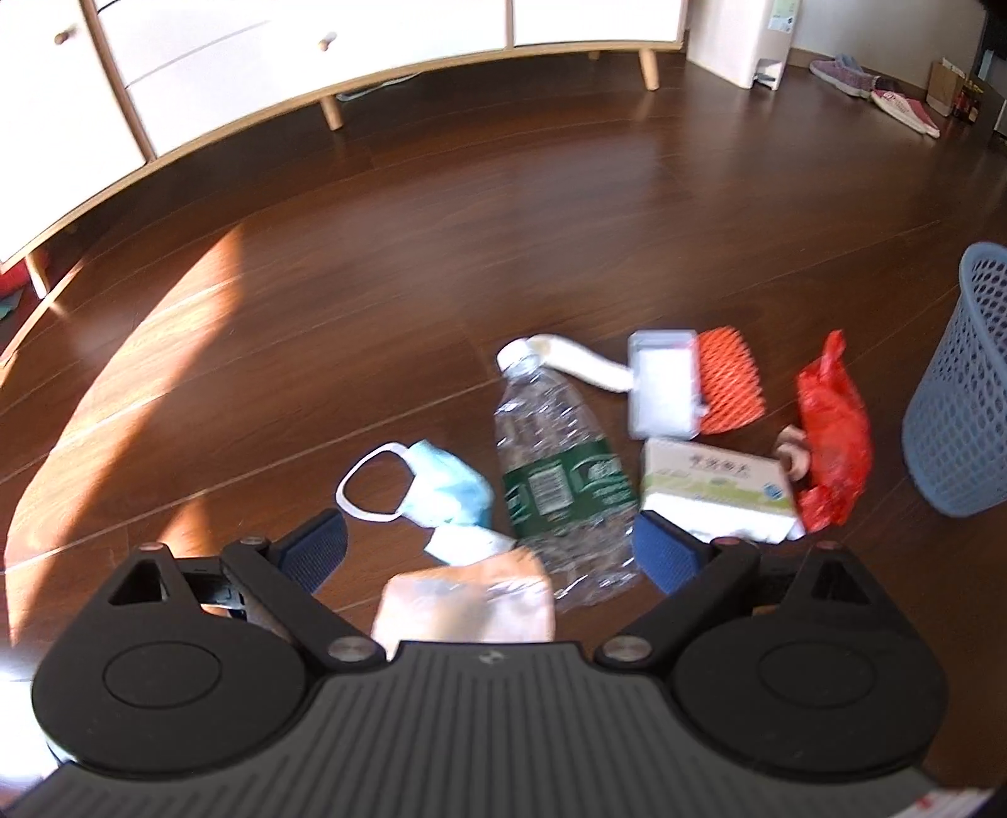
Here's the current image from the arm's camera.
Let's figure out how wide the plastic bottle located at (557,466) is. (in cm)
9.1 centimeters
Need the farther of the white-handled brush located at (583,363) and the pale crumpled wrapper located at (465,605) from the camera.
The white-handled brush
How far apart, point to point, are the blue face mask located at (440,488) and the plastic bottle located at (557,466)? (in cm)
9.1 centimeters
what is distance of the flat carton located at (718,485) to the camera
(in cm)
31.5 centimeters
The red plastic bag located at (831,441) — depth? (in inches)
12.4 inches
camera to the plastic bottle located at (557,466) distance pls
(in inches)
13.7 inches
